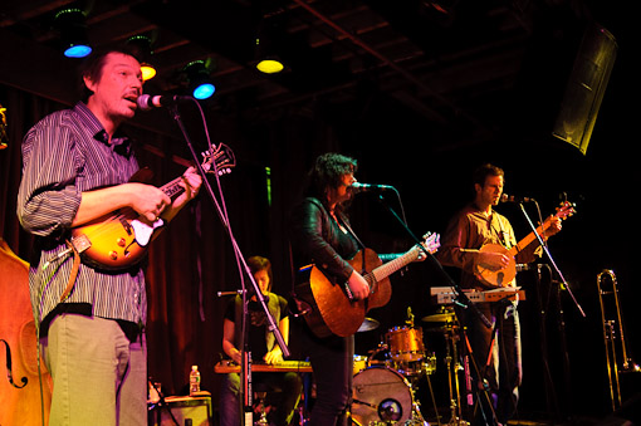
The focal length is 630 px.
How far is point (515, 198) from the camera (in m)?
5.645
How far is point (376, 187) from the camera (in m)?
4.312
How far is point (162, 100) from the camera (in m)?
2.688
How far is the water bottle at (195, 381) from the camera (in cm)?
705.7
